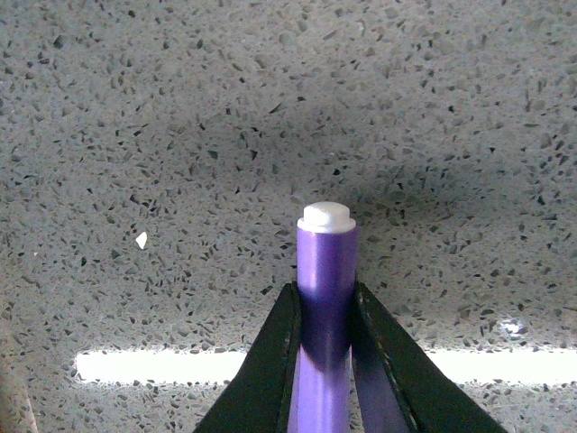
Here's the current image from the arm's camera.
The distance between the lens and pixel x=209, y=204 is 102 mm.
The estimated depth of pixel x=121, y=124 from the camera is 100 mm.
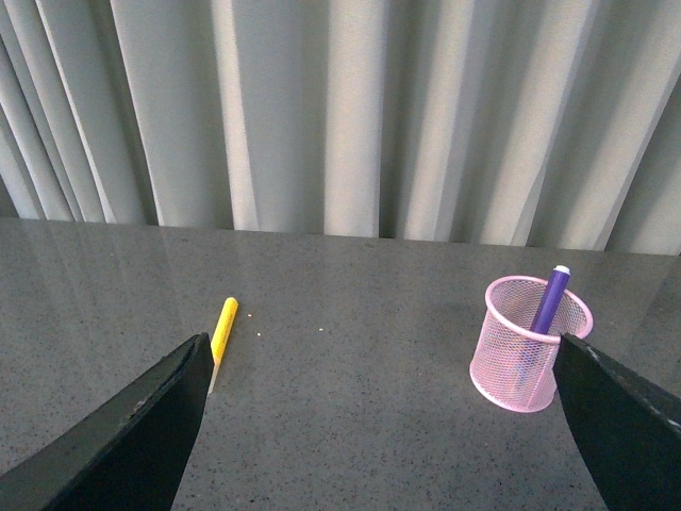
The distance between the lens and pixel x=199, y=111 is 608 mm.
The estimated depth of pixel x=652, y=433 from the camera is 72 mm.
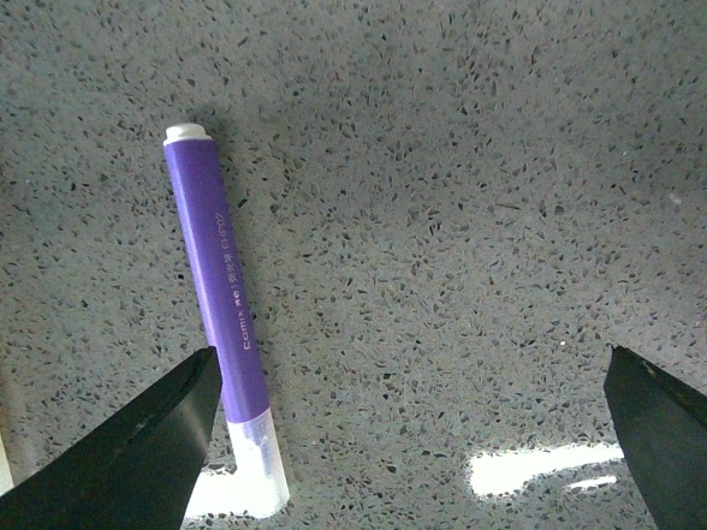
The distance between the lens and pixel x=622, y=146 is 157 mm.
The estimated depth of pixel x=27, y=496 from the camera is 61 mm.
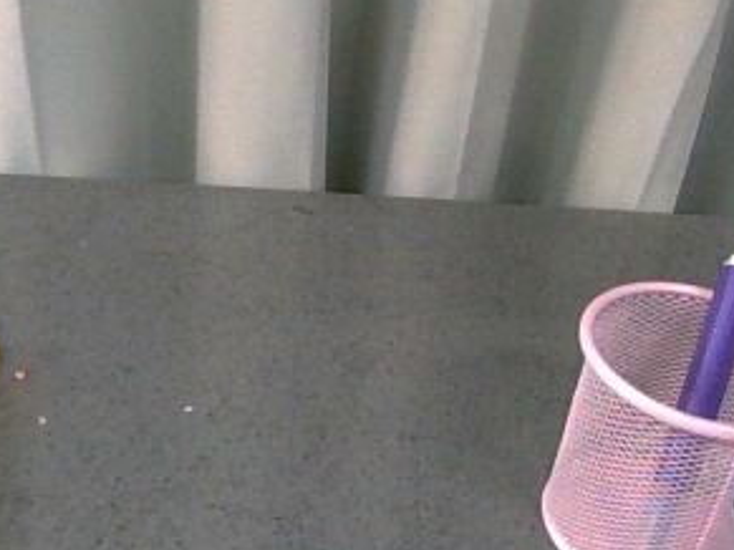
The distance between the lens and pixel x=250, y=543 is 413 mm.
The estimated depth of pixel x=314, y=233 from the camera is 633 mm.
